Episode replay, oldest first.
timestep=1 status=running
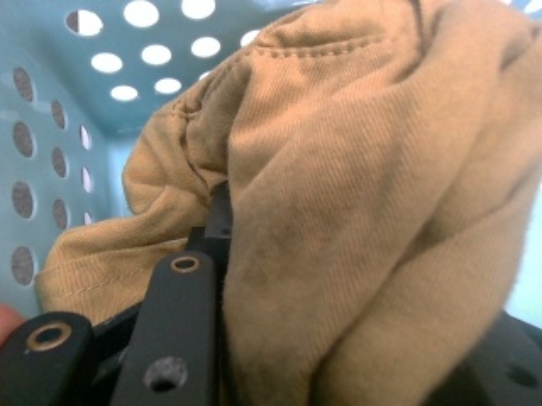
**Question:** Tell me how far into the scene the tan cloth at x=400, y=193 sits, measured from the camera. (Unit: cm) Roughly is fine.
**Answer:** Its depth is about 6 centimeters.

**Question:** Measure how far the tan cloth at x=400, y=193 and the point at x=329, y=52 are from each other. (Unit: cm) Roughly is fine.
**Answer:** I get 3 centimeters.

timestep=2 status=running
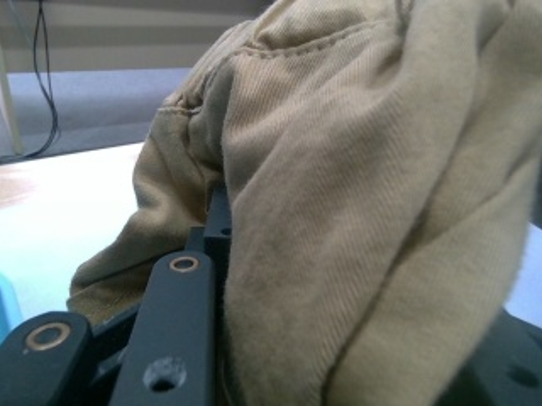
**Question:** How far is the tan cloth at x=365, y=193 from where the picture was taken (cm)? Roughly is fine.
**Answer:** Approximately 6 centimeters.

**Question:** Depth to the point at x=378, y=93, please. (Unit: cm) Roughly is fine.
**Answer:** I'd estimate 6 centimeters.

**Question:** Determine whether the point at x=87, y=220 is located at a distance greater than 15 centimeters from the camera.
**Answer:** Yes.

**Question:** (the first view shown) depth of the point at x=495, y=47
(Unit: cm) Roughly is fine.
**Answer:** Close to 6 centimeters.

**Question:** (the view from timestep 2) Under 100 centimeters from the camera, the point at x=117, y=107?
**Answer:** No.

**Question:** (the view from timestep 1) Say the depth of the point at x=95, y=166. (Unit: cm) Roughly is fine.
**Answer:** It's roughly 12 centimeters from the lens.

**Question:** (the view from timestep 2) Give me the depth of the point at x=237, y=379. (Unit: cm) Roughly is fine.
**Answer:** It's roughly 7 centimeters from the lens.

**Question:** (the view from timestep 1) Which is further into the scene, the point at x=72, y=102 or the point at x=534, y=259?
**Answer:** I'd go with the point at x=534, y=259.

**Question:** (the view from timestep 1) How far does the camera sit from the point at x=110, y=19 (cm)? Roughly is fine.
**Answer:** The point at x=110, y=19 sits about 9 centimeters away.

